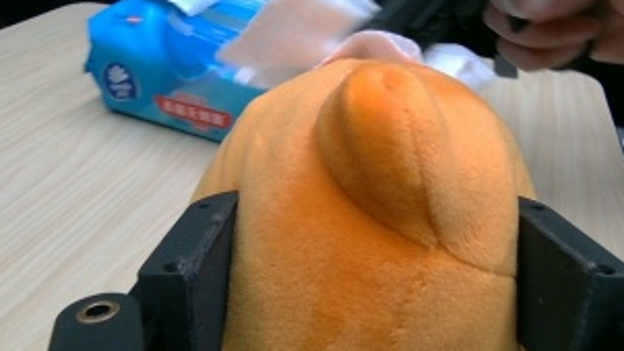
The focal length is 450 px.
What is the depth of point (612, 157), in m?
0.311
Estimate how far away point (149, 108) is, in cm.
31.1
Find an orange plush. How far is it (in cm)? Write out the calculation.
Pixel: (370, 164)
Endpoints: (233, 253), (514, 248)
Apparent size = sqrt((514 - 233)^2 + (253 - 248)^2) = 281 px
Physical size ≈ 5.2 cm
Depth = focal length * physical size / apparent size = 450 * 5.2 / 281 = 8.3 cm
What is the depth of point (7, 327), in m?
0.196
